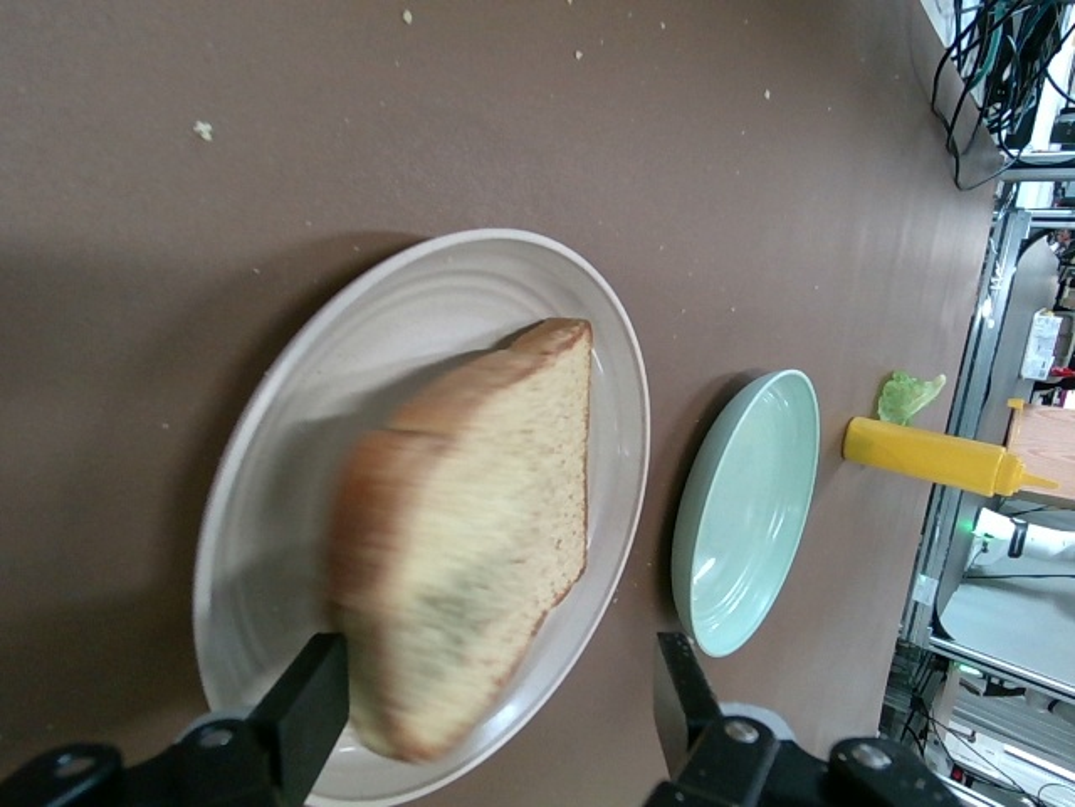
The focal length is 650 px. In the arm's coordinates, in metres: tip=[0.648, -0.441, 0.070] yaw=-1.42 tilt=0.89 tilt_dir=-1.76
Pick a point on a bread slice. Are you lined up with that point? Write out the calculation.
Bread slice: at (457, 542)
Spot straight below the gripper: (443, 621)
Error right in the picture ≈ 0.011 m
Error up in the picture ≈ 0.018 m
Picture right, in the arm's axes = (cos(yaw), sin(yaw)) = (cos(-1.42), sin(-1.42)) = (0.150, -0.989)
Picture up, in the arm's axes = (-sin(yaw), cos(yaw)) = (0.989, 0.150)
Move = error right × picture right + error up × picture up = 0.011 × (0.150, -0.989) + 0.018 × (0.989, 0.150) = (0.019, -0.008) m
New position = tip + move = (0.648, -0.441) + (0.019, -0.008) = (0.667, -0.449) m
Distance to move = √(0.019² + (-0.008)²) = 0.021 m
Lined up (within 0.02 m)? 0.021 ≥ 0.02, so no
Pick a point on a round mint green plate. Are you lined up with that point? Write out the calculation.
Round mint green plate: at (744, 505)
Spot straight below the gripper: (443, 621)
Error right in the picture ≈ 0.324 m
Error up in the picture ≈ -0.118 m (as if seen from straight overhead; perspective puts the point's pixel above the landing spot)
Picture right, in the arm's axes = (cos(yaw), sin(yaw)) = (cos(-1.42), sin(-1.42)) = (0.150, -0.989)
Picture up, in the arm's axes = (-sin(yaw), cos(yaw)) = (0.989, 0.150)
Move = error right × picture right + error up × picture up = 0.324 × (0.150, -0.989) + (-0.118) × (0.989, 0.150) = (-0.068, -0.338) m
New position = tip + move = (0.648, -0.441) + (-0.068, -0.338) = (0.580, -0.779) m
Distance to move = √((-0.068)² + (-0.338)²) = 0.345 m
Lined up (within 0.02 m)? 0.345 ≥ 0.02, so no
